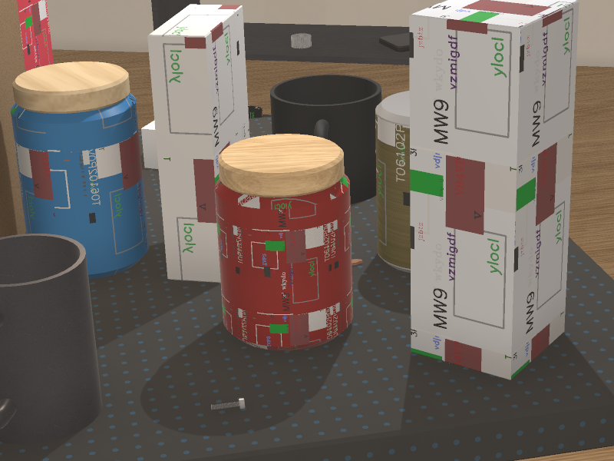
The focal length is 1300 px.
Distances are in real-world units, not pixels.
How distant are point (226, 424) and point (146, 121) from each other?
119.20 inches

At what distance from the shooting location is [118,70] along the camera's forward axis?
0.880m

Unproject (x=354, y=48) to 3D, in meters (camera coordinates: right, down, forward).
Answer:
(0.070, -0.266, 1.909)

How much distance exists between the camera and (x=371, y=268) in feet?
2.915

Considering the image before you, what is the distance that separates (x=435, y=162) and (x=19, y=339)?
0.796ft

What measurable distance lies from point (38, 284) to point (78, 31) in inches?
152.58

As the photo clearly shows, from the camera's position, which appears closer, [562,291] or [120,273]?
[562,291]

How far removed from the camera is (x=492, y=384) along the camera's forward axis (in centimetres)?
73.6

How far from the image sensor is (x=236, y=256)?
76.4 cm

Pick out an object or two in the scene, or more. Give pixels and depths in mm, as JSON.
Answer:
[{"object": "box", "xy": [196, 127], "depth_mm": 835}]

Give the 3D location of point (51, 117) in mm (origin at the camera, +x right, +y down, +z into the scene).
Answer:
(-166, -73, 842)

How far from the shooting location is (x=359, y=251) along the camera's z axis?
916 mm

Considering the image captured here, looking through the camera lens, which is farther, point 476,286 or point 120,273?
point 120,273

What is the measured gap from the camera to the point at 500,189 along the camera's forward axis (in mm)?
700

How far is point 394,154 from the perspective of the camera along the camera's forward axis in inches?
33.45

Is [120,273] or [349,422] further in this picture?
[120,273]

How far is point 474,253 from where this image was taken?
2.374 feet

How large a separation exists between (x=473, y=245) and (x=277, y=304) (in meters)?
0.122
